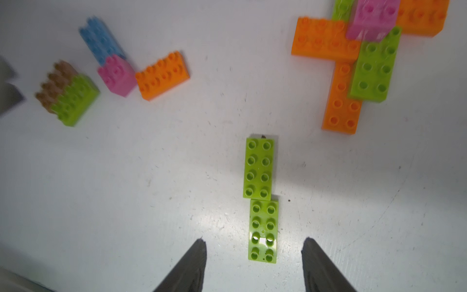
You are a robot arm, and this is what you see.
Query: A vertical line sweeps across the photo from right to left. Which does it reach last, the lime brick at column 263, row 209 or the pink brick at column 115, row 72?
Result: the pink brick
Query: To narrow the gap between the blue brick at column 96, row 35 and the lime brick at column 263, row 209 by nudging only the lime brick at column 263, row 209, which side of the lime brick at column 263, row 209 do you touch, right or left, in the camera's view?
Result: right
